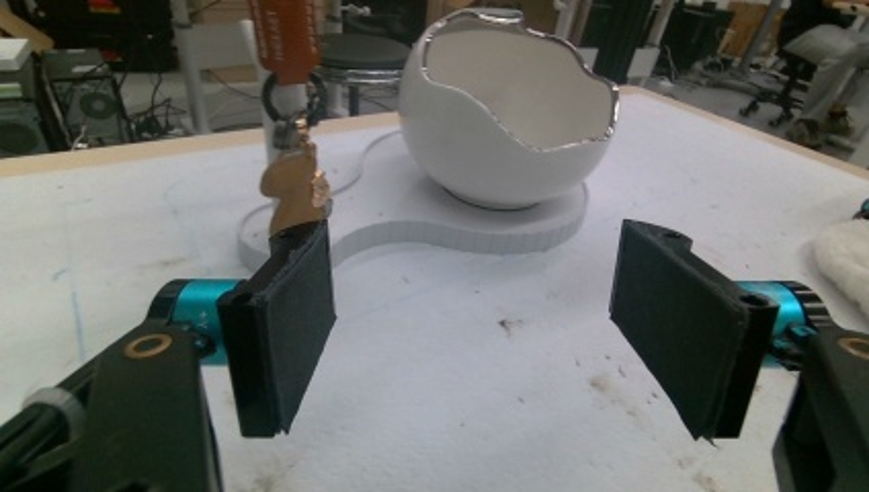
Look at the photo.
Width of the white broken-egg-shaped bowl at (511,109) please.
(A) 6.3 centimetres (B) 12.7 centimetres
B
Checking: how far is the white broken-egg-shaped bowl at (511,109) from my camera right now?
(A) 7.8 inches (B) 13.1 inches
B
